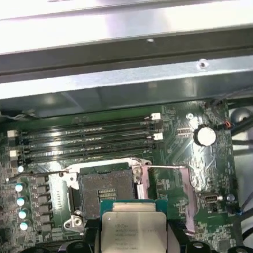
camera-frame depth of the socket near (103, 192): 24.6 centimeters, roughly.
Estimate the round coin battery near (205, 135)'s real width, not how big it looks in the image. Best guess: 2.4 centimeters.
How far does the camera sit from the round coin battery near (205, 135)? 24.6 centimeters, roughly.
